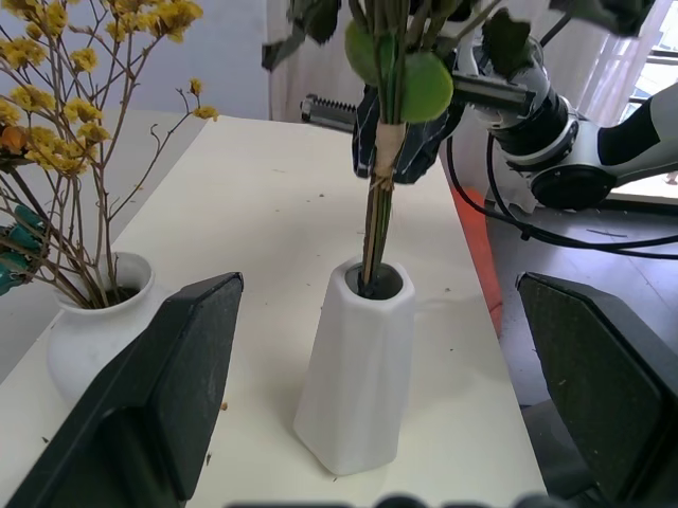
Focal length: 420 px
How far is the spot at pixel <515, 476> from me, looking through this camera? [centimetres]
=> 27.4 centimetres.
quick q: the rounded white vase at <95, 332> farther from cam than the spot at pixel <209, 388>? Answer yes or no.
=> Yes.
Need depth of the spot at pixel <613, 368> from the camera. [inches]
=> 2.7 inches.
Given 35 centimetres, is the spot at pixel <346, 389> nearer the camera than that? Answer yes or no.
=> Yes.
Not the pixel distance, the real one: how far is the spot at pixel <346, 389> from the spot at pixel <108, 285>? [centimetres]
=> 13.8 centimetres.
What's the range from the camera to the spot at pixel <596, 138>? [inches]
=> 14.3 inches.
